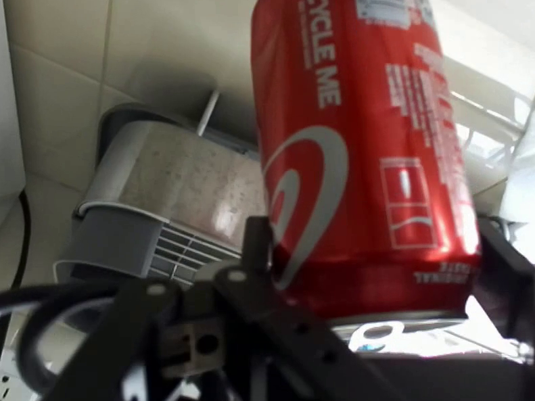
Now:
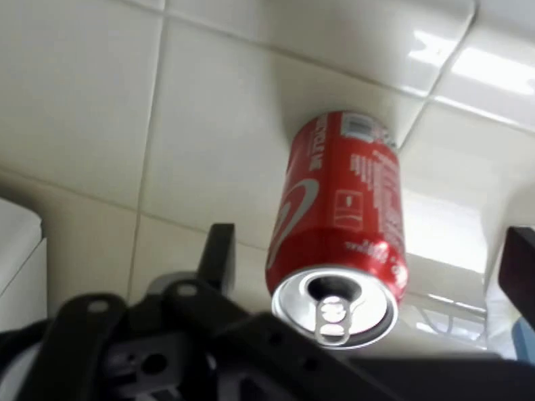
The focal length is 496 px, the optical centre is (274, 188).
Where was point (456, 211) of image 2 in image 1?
out of view
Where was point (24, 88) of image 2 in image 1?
out of view
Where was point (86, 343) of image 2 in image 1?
on the gripper
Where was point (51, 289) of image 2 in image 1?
[11, 21]
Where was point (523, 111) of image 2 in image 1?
out of view
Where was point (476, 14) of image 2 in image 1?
out of view
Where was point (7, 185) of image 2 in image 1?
out of view
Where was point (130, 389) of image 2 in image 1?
on the gripper
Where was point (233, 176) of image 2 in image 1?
out of view
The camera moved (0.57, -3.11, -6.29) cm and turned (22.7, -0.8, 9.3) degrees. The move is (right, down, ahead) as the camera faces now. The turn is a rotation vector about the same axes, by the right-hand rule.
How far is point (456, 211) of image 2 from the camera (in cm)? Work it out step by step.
In image 1: out of view, so can't triangulate
Estimated depth ≈ 32.4 cm
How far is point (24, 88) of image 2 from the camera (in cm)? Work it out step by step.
In image 1: out of view, so can't triangulate
Estimated depth ≈ 31.4 cm
